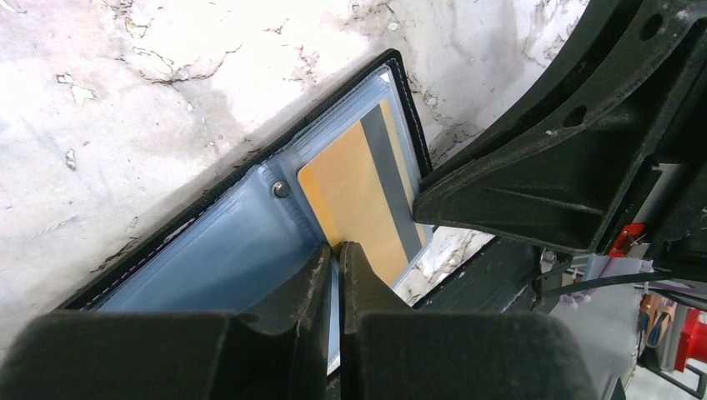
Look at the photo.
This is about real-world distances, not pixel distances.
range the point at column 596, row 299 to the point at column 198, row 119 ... 0.52 m.
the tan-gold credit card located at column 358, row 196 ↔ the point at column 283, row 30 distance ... 0.07 m.
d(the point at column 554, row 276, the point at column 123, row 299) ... 0.34 m.
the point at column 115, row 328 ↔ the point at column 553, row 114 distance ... 0.15 m.
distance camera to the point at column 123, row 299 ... 0.11 m.
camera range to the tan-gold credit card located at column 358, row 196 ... 0.16 m.
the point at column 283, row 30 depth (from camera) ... 0.13 m.
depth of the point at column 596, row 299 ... 0.46 m.
